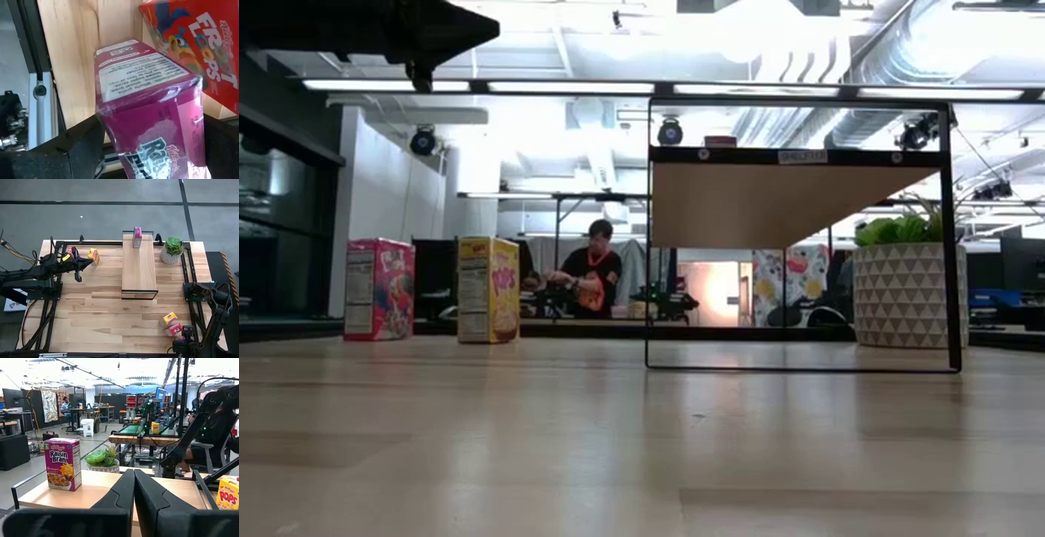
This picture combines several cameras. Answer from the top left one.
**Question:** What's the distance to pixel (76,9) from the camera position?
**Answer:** 148 mm

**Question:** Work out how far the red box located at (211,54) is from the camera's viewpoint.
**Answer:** 86 mm

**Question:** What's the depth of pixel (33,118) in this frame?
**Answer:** 149 mm

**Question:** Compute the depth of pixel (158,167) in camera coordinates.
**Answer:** 75 mm

